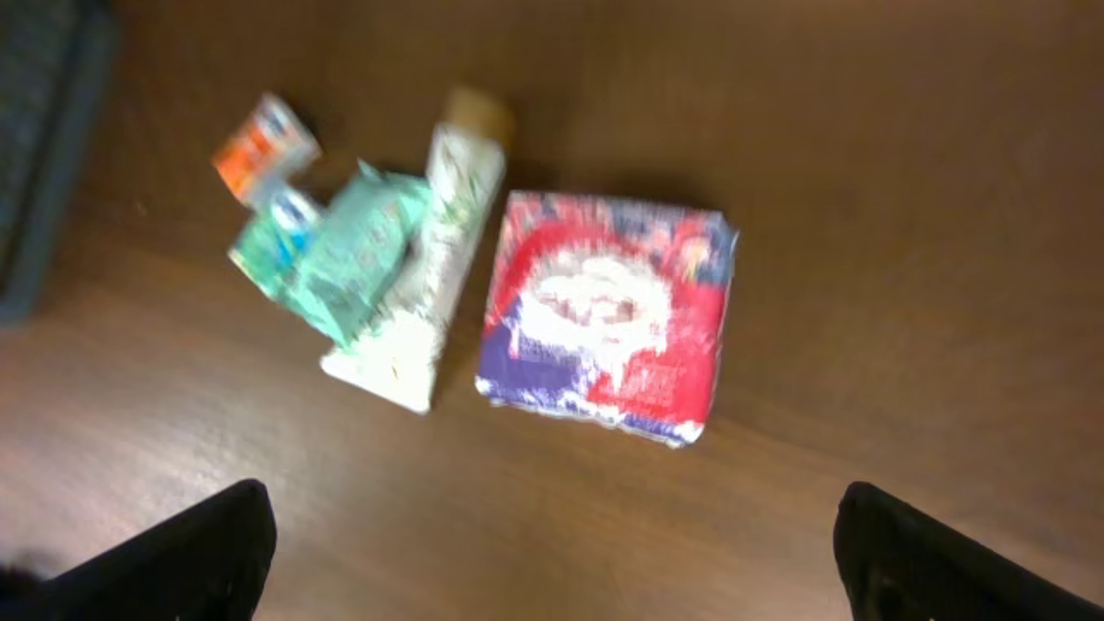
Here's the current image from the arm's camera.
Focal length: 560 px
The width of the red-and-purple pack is 0.130 m.
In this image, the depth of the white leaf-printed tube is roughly 0.370 m.
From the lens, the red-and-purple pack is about 0.304 m away.
